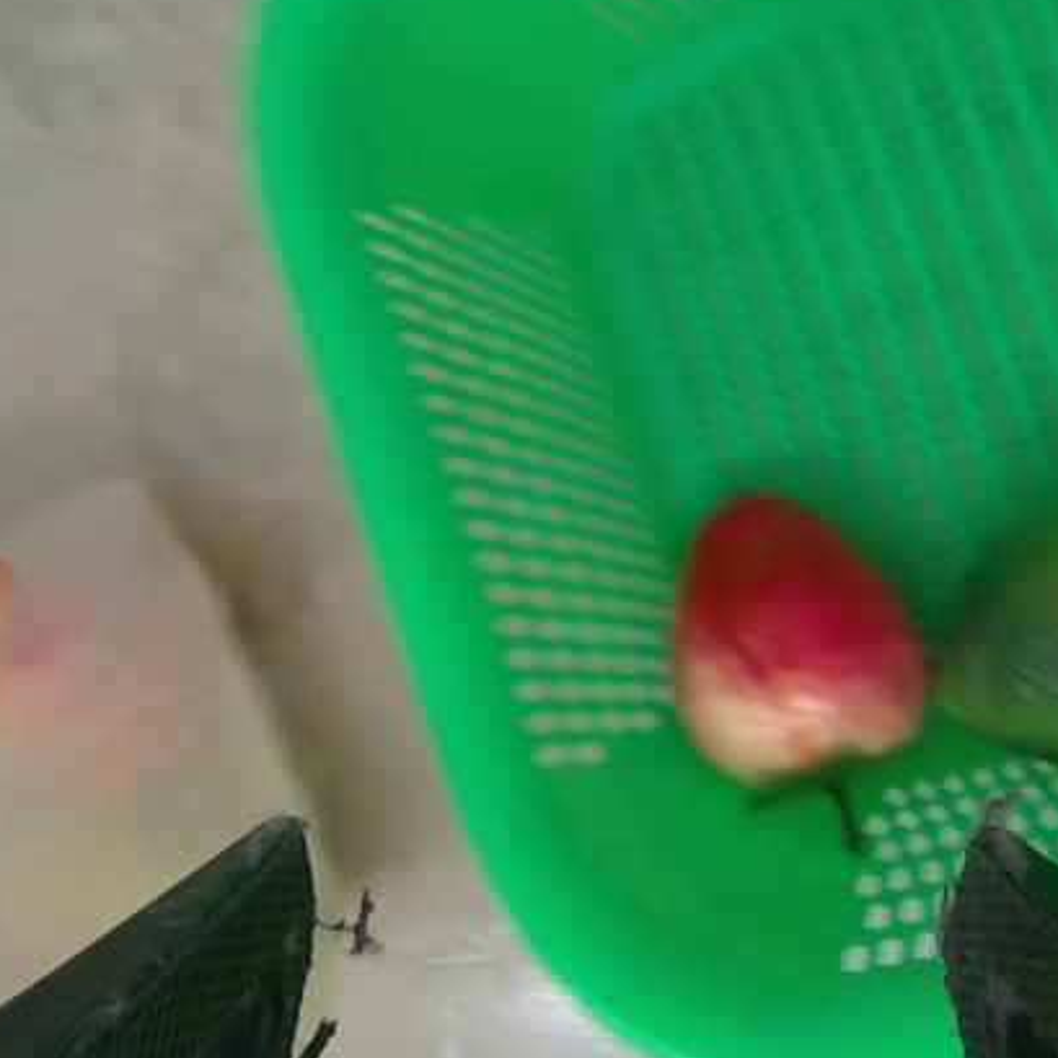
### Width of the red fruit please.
~54 mm

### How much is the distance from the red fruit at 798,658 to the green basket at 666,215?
~129 mm

